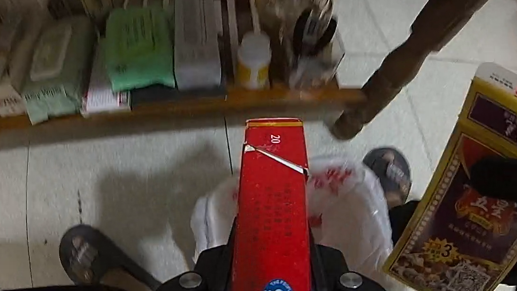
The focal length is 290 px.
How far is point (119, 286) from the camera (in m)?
0.390
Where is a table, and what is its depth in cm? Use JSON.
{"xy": [160, 113], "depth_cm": 41.7}
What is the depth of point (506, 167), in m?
0.080
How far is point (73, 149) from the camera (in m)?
0.539
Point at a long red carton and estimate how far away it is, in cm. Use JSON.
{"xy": [271, 236], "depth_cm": 8.5}
